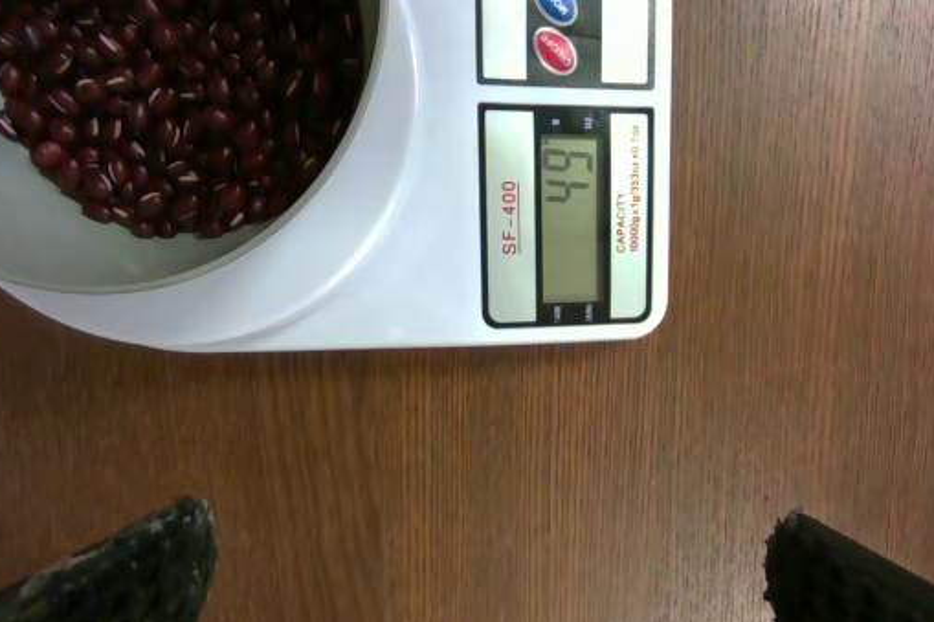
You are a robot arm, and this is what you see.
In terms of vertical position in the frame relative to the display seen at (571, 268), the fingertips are further down.
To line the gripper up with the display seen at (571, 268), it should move 2.3 cm to the right and 0.6 cm up.
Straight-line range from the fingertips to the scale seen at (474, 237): 11.0 cm.
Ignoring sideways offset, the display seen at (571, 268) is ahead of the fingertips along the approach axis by 11.0 cm.
